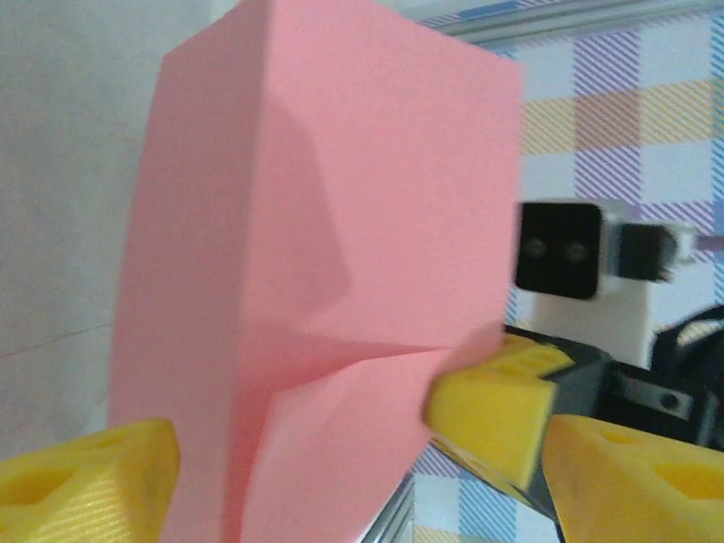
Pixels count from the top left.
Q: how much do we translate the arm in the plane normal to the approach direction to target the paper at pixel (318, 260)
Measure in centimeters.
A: left by 1.0 cm, then up by 2.4 cm
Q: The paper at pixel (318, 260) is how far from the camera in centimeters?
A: 11.7 cm
